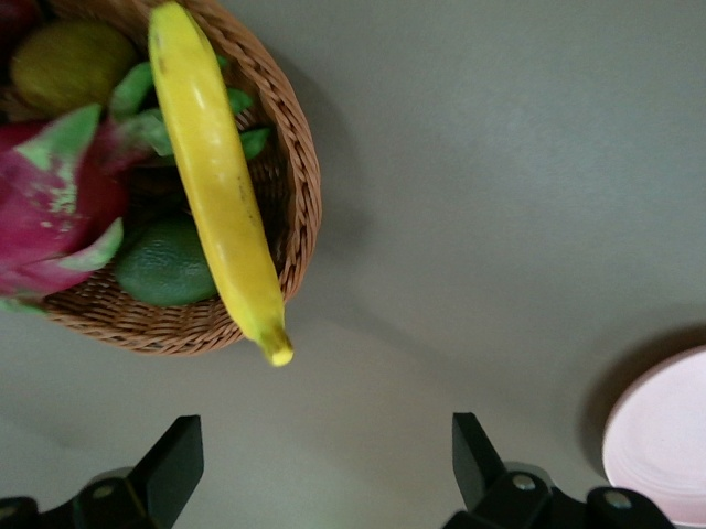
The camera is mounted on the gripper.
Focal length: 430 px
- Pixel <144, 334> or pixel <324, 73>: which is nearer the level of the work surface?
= pixel <324, 73>
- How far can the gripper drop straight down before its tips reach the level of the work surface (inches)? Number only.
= 7.4
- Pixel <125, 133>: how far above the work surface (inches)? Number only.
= 2.5
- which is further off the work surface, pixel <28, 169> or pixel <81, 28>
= pixel <28, 169>
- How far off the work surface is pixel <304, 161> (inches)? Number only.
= 2.7
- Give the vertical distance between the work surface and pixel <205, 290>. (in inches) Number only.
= 2.6
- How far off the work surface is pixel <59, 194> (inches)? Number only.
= 3.9
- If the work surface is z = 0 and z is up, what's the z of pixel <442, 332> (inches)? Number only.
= 0.0
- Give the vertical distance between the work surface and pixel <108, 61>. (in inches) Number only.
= 1.8
